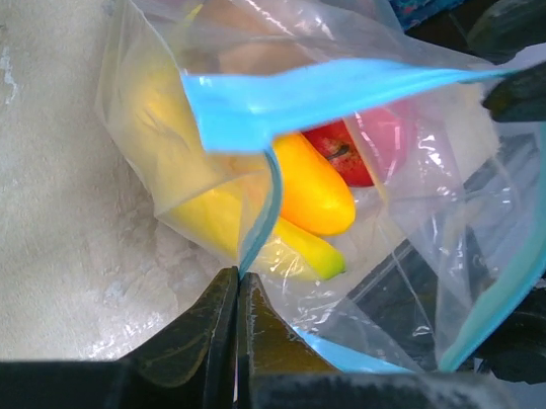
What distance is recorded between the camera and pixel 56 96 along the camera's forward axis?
0.232m

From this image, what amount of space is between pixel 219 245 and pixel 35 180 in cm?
10.2

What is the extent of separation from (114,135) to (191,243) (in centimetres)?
8.5

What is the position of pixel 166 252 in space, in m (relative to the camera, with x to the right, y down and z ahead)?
(-0.064, 0.029, 0.261)

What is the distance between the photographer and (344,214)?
26.6cm

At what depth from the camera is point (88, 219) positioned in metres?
0.237

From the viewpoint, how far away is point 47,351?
21.8cm

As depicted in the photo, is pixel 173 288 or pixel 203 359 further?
pixel 173 288

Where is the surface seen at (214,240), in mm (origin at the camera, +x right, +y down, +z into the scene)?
(-29, 18, 214)

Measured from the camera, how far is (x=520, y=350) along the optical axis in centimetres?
26.9

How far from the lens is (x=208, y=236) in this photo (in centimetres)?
21.3

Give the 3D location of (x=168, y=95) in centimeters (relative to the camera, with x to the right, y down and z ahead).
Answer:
(-4.8, -5.0, 19.8)

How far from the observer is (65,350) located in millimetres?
223

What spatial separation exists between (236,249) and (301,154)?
74 mm

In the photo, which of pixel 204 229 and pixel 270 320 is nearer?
pixel 270 320

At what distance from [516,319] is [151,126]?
0.245 meters

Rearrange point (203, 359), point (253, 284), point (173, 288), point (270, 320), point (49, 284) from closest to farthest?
point (203, 359) → point (270, 320) → point (253, 284) → point (49, 284) → point (173, 288)

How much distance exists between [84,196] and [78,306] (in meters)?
0.059

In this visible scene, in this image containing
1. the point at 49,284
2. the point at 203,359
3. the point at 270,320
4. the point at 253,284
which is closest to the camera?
the point at 203,359

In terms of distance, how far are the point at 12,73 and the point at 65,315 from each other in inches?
5.06

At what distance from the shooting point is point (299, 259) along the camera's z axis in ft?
0.829

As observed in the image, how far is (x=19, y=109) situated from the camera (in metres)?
0.221

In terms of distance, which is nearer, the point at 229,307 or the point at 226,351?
the point at 226,351
